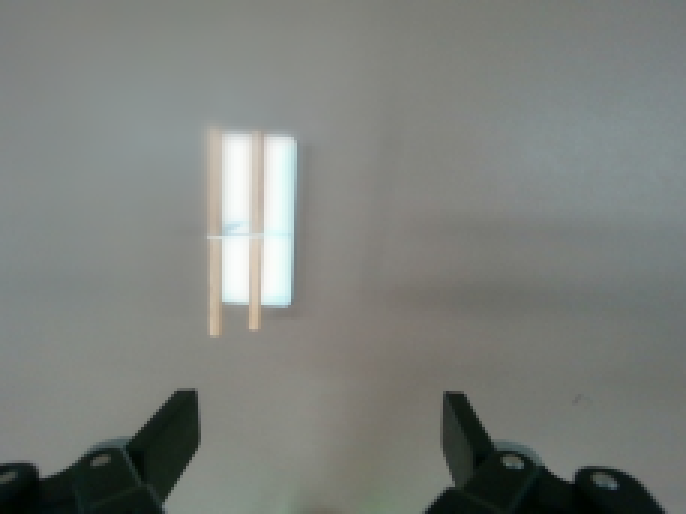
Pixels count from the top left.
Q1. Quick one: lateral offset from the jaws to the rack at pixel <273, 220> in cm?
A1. 9.2 left

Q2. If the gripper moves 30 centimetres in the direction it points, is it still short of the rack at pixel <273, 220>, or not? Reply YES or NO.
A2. YES.

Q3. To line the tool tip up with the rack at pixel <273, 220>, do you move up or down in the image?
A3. up

